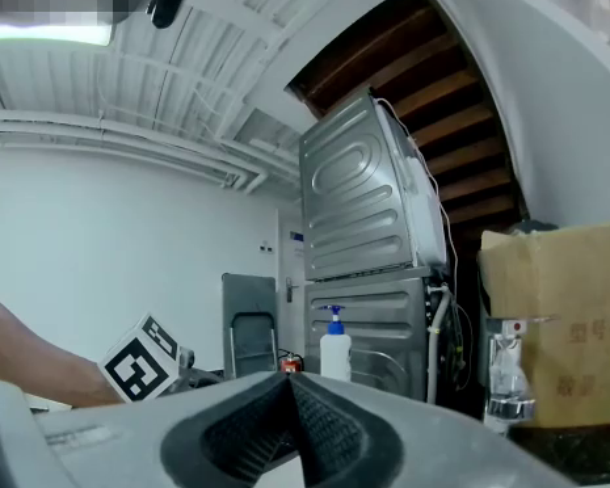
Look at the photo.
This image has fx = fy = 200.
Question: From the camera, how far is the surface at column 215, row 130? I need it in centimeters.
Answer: 195.0 cm

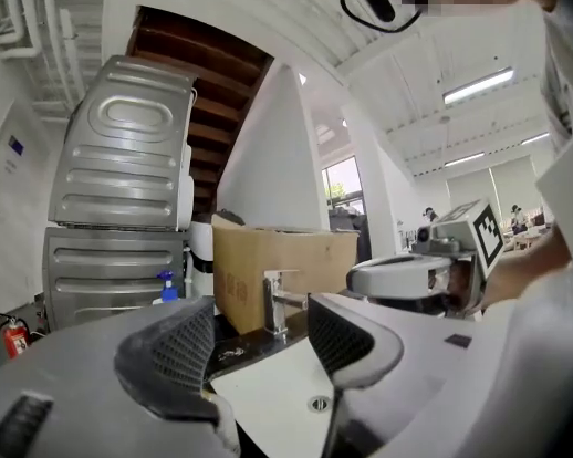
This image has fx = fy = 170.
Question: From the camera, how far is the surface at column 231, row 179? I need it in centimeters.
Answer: 198.9 cm

